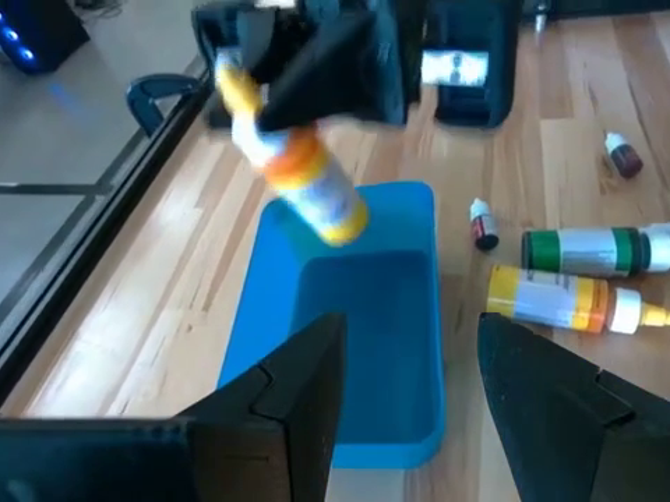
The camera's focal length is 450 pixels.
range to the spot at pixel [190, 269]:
41.6 centimeters.
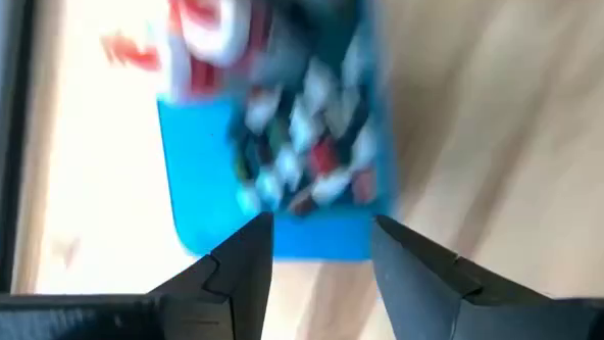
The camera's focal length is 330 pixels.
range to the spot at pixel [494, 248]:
19.1 centimeters.
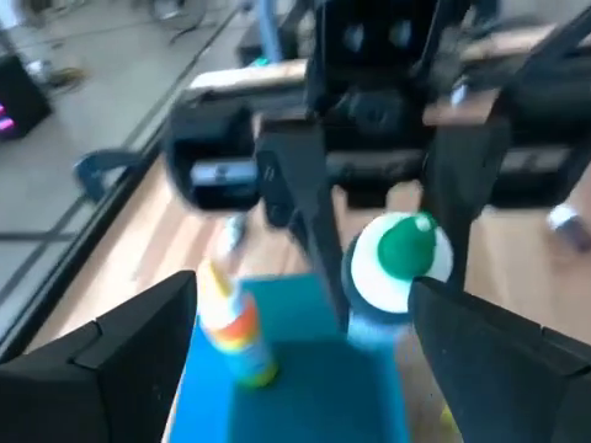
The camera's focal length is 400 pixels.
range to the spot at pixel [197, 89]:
69.3 centimeters.
